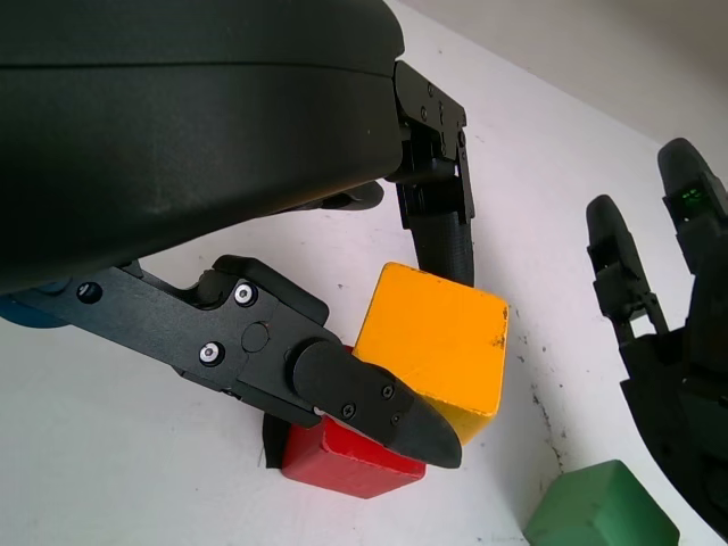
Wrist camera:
Between the surface at x=309, y=449 and the surface at x=621, y=56, what's closest to the camera? Answer in a sentence. Of the surface at x=309, y=449 and the surface at x=621, y=56, the camera is closer to the surface at x=309, y=449.
which one closer to camera, the surface at x=581, y=308 or the surface at x=367, y=526? Answer in a sentence. Of the surface at x=367, y=526 and the surface at x=581, y=308, the one nearer the lens is the surface at x=367, y=526.
Which is closest to the camera between the surface at x=496, y=29 and the surface at x=523, y=436? Answer in a sentence. The nearer to the camera, of the surface at x=496, y=29 and the surface at x=523, y=436, is the surface at x=523, y=436.
Could you estimate how far the surface at x=448, y=519 is from the camera? I need it in centimeters. Answer in a sentence. The distance from the camera to the surface at x=448, y=519 is 22 cm.
Roughly how far is the surface at x=523, y=436 from the surface at x=448, y=519 in the actual scene? I need it in centimeters. Answer in a sentence. The estimated distance from the surface at x=448, y=519 to the surface at x=523, y=436 is 8 cm.
The surface at x=309, y=449 is how far from the surface at x=581, y=308? I need it in centimeters. Answer in a sentence. The direct distance between the surface at x=581, y=308 and the surface at x=309, y=449 works out to 28 cm.
